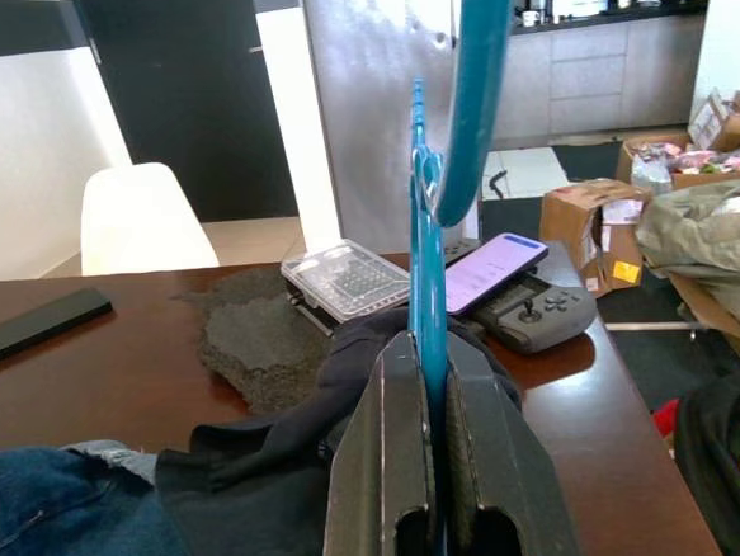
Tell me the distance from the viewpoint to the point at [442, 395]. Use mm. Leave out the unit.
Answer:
88
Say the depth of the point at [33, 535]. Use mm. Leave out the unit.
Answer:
312
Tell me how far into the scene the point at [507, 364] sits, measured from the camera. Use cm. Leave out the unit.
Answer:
47
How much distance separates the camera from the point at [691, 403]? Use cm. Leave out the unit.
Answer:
56
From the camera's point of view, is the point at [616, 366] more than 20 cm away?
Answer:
Yes.
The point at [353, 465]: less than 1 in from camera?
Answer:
No.
